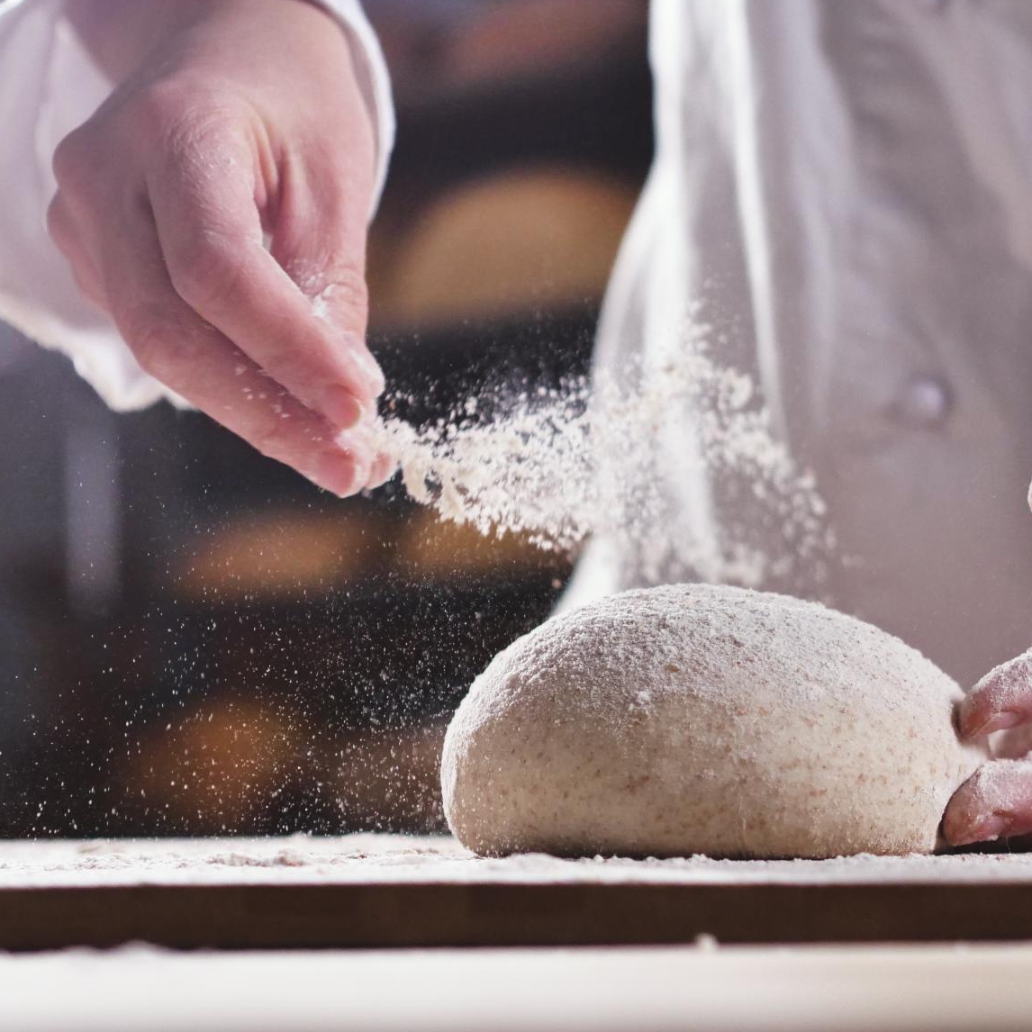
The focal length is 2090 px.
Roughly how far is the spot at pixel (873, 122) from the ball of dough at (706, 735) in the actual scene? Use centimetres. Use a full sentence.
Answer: The distance of the spot at pixel (873, 122) from the ball of dough at (706, 735) is about 37.4 cm.
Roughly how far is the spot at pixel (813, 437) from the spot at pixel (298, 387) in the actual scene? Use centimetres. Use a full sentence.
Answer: The distance of the spot at pixel (813, 437) from the spot at pixel (298, 387) is about 28.7 cm.
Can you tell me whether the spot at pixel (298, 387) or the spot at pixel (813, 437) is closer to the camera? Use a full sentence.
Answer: Of the spot at pixel (298, 387) and the spot at pixel (813, 437), nearest the camera position is the spot at pixel (298, 387).
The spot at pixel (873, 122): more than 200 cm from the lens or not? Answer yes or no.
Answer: No.
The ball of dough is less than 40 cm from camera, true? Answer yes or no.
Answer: No.
